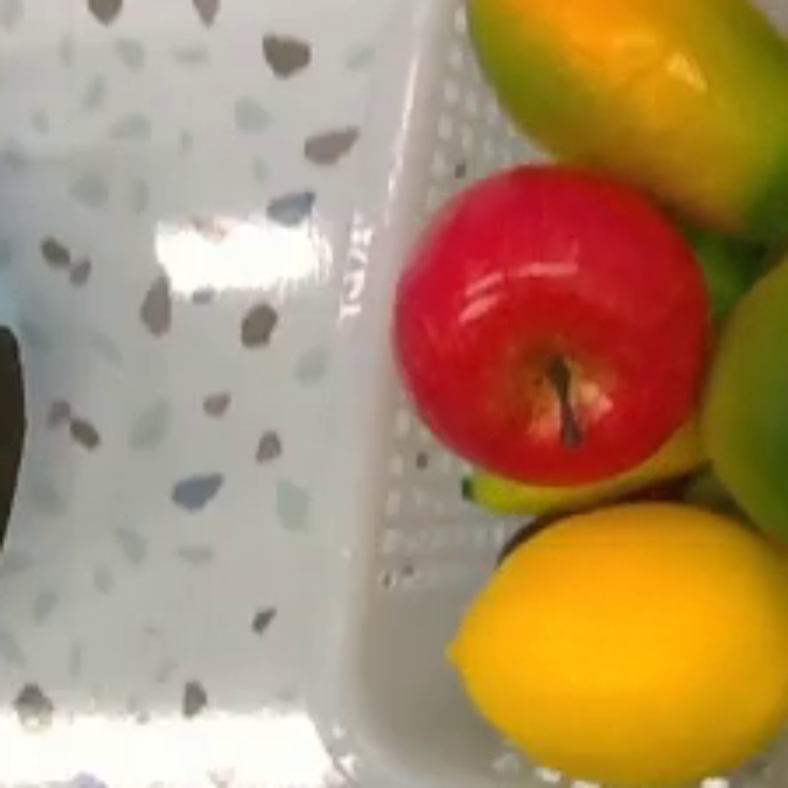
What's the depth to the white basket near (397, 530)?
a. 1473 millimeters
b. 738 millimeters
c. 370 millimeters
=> c
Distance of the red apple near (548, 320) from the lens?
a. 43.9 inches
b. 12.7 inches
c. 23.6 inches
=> b
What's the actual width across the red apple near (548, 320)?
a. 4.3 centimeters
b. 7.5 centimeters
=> b
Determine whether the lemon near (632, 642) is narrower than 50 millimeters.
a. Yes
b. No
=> b
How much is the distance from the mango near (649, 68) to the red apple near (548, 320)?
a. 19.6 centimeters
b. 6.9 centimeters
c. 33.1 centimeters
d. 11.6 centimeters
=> b
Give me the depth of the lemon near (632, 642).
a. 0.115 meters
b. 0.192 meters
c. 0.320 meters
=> c
